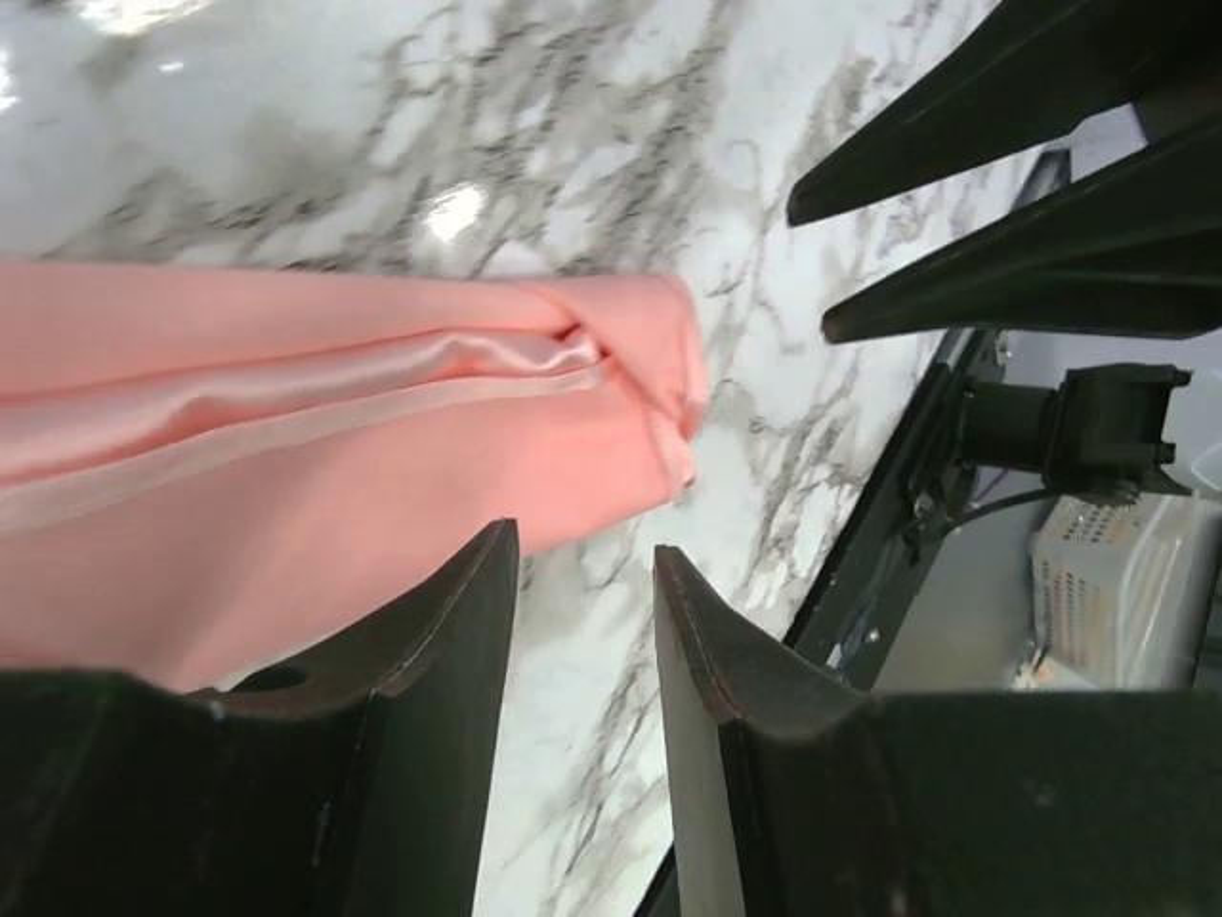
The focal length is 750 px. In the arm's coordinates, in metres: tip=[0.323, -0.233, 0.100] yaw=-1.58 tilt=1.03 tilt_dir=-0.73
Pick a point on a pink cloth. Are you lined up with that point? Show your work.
Pink cloth: pixel (243, 457)
Spot straight below the gripper: (391, 508)
Offset right in the picture ≈ -0.039 m
Offset up in the picture ≈ 0.020 m
Picture right, in the arm's axes = (cos(yaw), sin(yaw)) = (cos(-1.58), sin(-1.58)) = (-0.009, -1.000)
Picture up, in the arm's axes = (-sin(yaw), cos(yaw)) = (1.000, -0.009)
Move = offset right × picture right + offset up × picture up = -0.039 × (-0.009, -1.000) + 0.020 × (1.000, -0.009) = (0.020, 0.039) m
New position = tip + move = (0.323, -0.233) + (0.020, 0.039) = (0.343, -0.194) m
Length of the move = √(0.020² + 0.039²) = 0.044 m
Lined up (within 0.02 m)? 0.044 ≥ 0.02, so no
